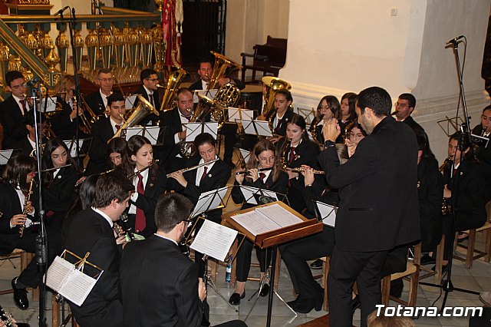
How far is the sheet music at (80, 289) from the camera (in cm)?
358.8
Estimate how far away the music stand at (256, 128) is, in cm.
712.9
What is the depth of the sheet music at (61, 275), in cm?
367.2
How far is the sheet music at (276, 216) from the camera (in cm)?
484.0
